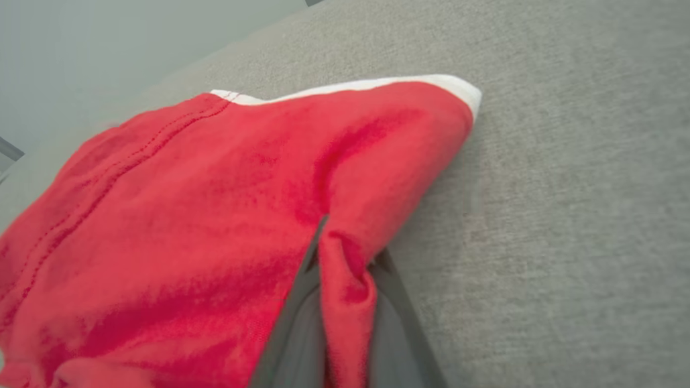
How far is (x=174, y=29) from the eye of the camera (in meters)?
0.633

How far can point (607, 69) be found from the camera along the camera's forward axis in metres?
0.131

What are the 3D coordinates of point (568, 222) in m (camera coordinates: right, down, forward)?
(0.070, 0.009, 0.106)

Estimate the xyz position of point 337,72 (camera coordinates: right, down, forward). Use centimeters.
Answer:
(-0.5, -7.5, 20.3)

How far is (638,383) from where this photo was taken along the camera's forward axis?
0.264ft

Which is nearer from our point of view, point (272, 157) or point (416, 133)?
point (416, 133)

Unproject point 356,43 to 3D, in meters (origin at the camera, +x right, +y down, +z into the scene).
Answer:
(0.007, -0.099, 0.217)

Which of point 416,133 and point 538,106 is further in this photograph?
point 538,106

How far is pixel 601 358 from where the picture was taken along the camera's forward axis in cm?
8.6

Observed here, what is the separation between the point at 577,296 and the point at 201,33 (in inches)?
28.91

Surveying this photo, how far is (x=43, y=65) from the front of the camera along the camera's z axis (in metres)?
0.687

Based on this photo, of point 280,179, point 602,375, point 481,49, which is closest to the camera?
point 602,375

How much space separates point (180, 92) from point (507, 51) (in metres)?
0.266

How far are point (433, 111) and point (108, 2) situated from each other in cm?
75.0

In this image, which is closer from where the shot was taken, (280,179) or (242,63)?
(280,179)

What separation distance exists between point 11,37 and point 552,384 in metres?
1.005

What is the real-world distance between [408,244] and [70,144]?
16.14 inches

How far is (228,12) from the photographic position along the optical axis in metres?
0.609

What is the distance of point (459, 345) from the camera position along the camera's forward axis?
0.324 feet

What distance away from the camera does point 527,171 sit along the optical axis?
0.394 feet

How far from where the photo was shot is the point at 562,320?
0.093m

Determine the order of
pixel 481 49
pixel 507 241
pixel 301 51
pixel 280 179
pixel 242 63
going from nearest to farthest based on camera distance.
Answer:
pixel 507 241 < pixel 280 179 < pixel 481 49 < pixel 301 51 < pixel 242 63

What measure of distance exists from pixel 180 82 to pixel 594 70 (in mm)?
322
